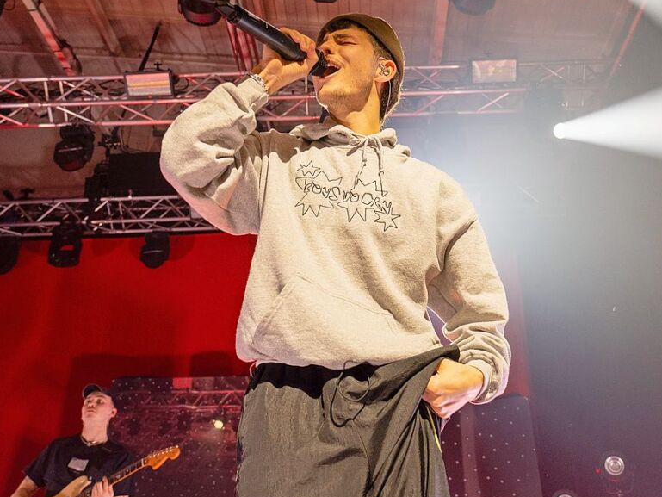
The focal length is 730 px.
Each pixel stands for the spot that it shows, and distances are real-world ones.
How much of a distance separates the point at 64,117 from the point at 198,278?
6.10ft

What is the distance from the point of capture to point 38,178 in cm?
751

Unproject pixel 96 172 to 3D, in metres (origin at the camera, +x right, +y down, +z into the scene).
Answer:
(-2.23, -0.72, 6.88)

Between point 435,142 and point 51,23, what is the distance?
3.42 m

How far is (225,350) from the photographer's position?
6.52 meters

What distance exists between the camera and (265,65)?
59.2 inches

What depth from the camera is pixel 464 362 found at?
4.54ft

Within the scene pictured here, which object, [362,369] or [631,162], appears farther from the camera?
[631,162]

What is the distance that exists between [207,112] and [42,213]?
21.0ft

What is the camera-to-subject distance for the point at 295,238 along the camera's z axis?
1387 mm

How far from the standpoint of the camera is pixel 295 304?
129 cm

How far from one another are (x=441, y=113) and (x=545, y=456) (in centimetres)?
283

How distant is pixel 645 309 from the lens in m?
5.50

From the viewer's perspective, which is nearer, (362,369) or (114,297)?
(362,369)

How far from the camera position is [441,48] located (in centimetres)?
644

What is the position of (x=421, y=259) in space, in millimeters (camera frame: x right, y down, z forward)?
(179, 22, 1464)

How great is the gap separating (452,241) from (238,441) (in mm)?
593

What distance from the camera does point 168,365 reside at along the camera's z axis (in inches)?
254

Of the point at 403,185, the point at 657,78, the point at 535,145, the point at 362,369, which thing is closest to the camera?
the point at 362,369

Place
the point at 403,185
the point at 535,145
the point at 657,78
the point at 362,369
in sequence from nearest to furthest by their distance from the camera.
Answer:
the point at 362,369
the point at 403,185
the point at 657,78
the point at 535,145

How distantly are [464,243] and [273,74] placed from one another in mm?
525

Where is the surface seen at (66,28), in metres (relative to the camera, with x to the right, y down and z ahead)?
(-2.40, -1.99, 6.50)

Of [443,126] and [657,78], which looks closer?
[657,78]
